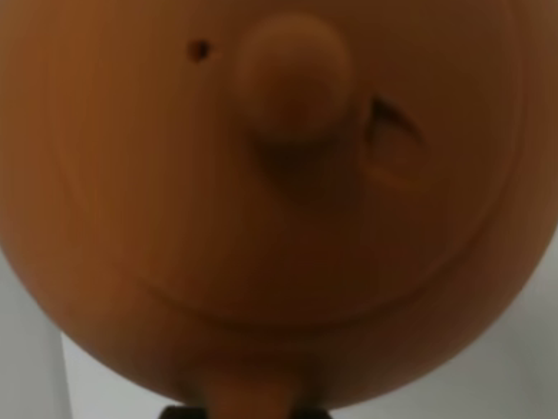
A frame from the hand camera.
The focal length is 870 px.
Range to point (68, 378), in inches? 12.2
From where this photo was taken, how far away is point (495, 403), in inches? 8.5
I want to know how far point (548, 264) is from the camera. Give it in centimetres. 20.1
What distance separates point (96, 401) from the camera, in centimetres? 30.3
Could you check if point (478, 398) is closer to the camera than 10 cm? no
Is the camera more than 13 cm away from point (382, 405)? yes
